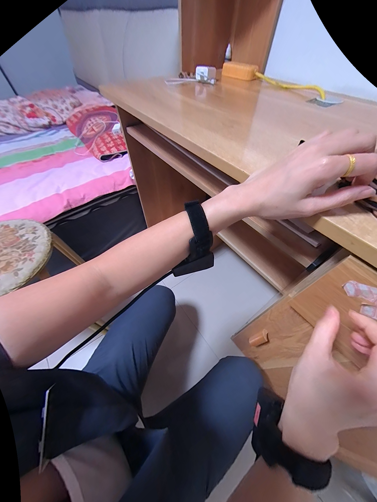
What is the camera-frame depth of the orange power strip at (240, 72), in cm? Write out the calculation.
Edge pixels: (222, 65), (258, 71)
Actual size parallel to the image plane ≈ 12.7 cm
Size in pixels = √((258 - 222)² + (71 - 65)²) = 36 px
Focal length ≈ 170 px
Distance = focal length × actual size / size in pixels = 170 × 12.7 / 36 = 60.0 cm
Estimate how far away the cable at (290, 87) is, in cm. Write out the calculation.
Edge pixels: (255, 75), (325, 94)
Actual size parallel to the image plane ≈ 22.2 cm
Size in pixels = √((325 - 255)² + (94 - 75)²) = 73 px
Distance = focal length × actual size / size in pixels = 170 × 22.2 / 73 = 51.7 cm
